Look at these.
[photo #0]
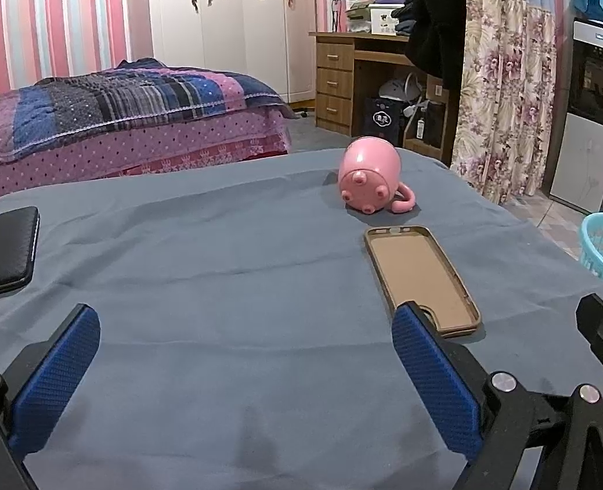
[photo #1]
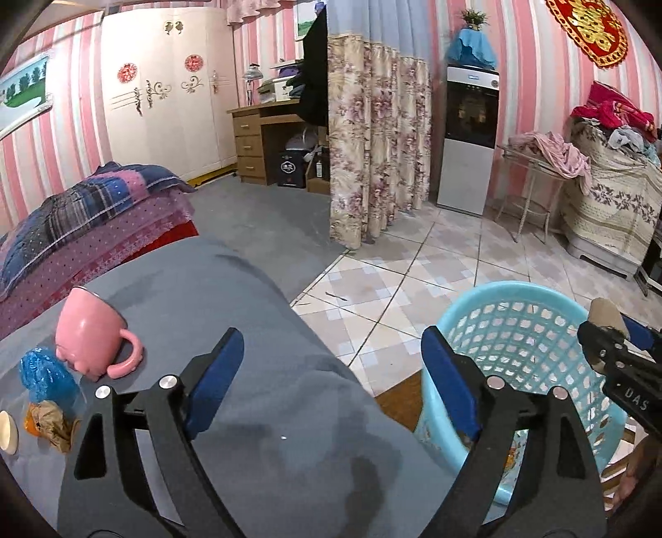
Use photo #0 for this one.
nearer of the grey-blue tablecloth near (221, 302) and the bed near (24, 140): the grey-blue tablecloth
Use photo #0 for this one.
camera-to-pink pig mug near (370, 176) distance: 395 mm
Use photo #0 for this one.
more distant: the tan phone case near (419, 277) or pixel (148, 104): pixel (148, 104)
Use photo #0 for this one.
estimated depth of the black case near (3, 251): 288 mm
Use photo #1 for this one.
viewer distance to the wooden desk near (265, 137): 1938 mm
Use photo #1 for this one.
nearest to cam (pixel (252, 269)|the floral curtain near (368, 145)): pixel (252, 269)
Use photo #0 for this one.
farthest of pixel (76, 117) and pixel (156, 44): pixel (156, 44)
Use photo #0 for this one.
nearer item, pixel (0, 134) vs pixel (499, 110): pixel (0, 134)
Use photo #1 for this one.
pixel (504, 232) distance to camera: 1378 mm
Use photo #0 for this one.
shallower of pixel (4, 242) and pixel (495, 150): pixel (4, 242)
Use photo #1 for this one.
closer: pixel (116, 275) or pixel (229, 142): pixel (116, 275)
